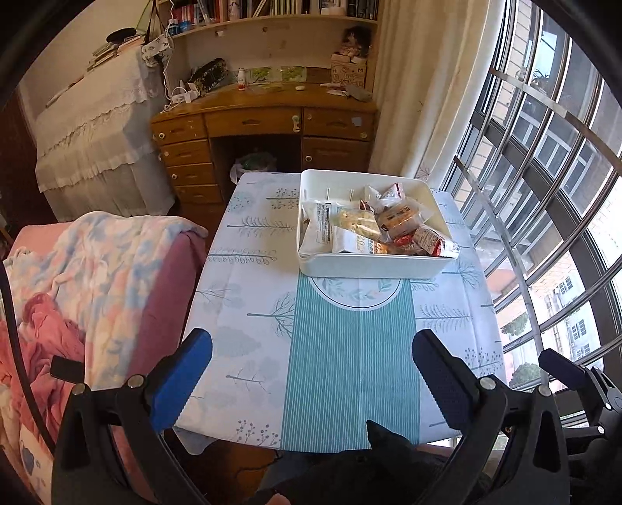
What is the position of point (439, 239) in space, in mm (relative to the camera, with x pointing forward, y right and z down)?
(389, 236, -42)

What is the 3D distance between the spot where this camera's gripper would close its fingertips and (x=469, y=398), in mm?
92

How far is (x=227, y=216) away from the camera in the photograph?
559mm

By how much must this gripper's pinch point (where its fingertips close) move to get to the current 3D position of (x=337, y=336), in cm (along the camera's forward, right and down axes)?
(26.9, 4.9, 9.3)

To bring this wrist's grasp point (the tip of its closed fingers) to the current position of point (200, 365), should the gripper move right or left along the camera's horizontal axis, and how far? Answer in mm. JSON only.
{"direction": "left", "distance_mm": 49}

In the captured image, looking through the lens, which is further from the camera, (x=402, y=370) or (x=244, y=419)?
(x=402, y=370)

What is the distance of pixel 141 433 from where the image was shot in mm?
43

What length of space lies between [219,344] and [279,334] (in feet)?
0.357

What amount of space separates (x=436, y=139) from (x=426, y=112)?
0.261 ft

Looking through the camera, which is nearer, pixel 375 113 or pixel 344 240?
pixel 344 240

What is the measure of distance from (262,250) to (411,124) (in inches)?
20.62

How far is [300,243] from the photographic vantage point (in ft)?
1.421

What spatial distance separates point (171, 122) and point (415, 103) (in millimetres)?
1154

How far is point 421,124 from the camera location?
0.499 metres

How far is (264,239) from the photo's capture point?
20.34 inches

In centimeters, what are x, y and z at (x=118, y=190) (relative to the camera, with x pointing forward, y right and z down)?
(114.0, -124.1, -47.5)

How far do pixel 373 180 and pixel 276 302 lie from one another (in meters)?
0.364

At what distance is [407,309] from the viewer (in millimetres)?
431

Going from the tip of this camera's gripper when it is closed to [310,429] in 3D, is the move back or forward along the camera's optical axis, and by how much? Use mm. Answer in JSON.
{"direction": "forward", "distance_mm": 176}

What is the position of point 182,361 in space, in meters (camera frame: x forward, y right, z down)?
(0.080, -0.050, 0.039)

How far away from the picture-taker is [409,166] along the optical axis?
0.617 meters

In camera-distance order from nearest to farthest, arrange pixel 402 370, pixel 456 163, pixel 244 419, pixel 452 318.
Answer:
pixel 244 419, pixel 402 370, pixel 452 318, pixel 456 163

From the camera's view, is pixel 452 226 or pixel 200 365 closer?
pixel 200 365

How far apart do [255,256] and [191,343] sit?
40.8cm

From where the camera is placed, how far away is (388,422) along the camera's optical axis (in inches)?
12.25

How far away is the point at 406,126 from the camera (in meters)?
0.554

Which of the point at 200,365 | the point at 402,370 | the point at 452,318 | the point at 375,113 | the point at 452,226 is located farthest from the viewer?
the point at 375,113
